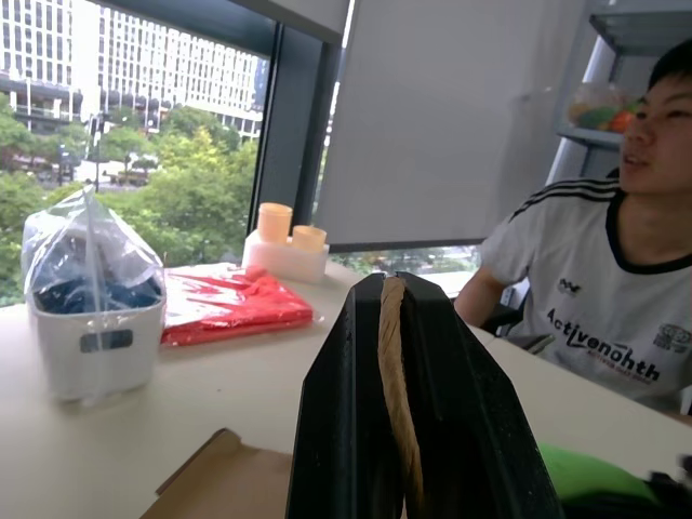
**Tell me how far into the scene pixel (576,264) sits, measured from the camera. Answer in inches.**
30.9 in

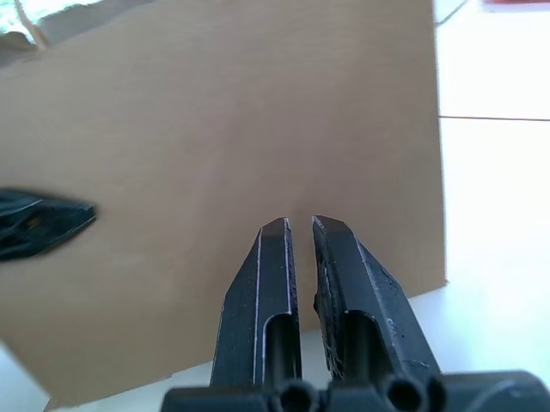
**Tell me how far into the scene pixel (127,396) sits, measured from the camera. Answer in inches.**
5.9 in

